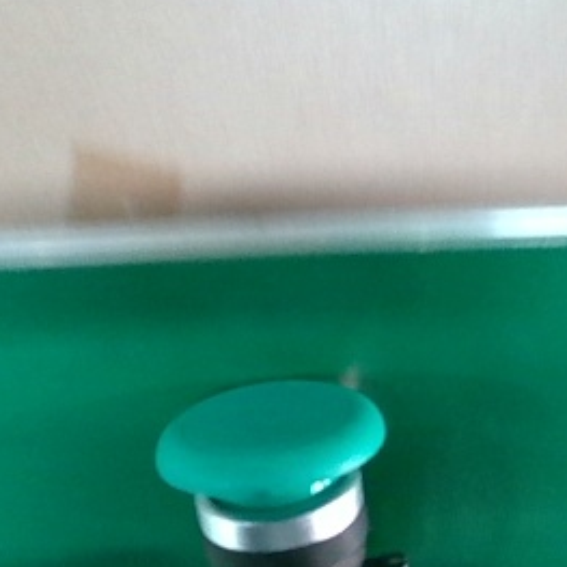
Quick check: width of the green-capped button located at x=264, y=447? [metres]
0.041 metres.
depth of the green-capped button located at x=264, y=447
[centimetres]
14.5 centimetres.
